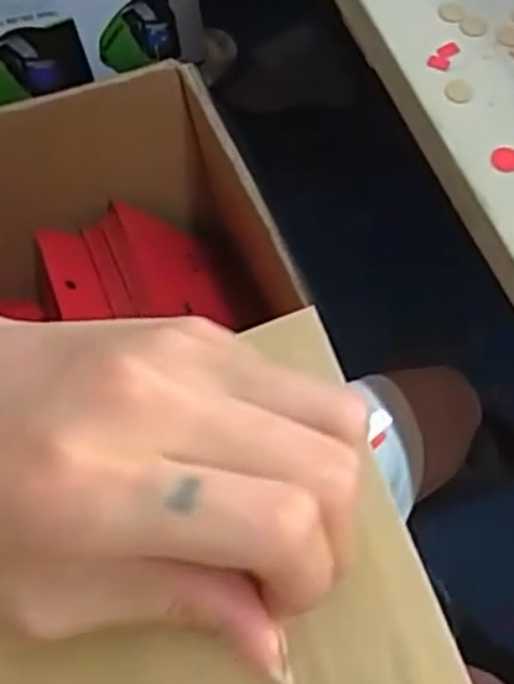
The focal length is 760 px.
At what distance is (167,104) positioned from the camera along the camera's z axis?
787 millimetres

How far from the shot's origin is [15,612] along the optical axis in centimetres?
19.2

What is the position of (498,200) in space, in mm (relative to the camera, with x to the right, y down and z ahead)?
(107, -63, 320)

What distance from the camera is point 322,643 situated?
200 millimetres

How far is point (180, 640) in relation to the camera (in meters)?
0.21

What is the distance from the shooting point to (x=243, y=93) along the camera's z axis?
1.40m

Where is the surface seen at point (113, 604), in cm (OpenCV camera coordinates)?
(-3.1, 5.8, 18.9)

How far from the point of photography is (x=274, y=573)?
0.535 ft

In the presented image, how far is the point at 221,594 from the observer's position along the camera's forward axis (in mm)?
184

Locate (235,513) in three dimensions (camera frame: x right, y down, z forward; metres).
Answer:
(-0.003, 0.033, 0.159)

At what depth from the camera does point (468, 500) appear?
3.356 ft

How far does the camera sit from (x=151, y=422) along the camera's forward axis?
17.0 cm
